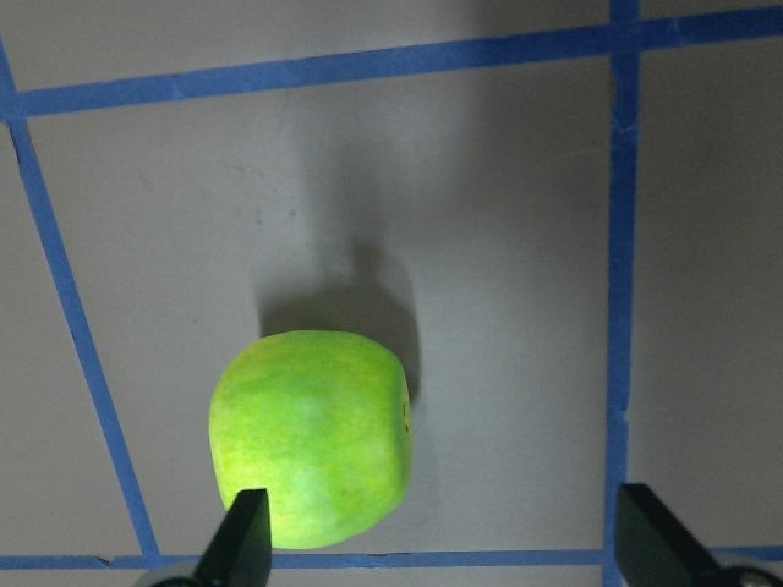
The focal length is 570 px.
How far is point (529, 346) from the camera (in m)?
0.245
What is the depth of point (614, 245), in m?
0.226
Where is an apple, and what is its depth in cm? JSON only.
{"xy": [311, 406], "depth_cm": 18.8}
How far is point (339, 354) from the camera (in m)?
0.201
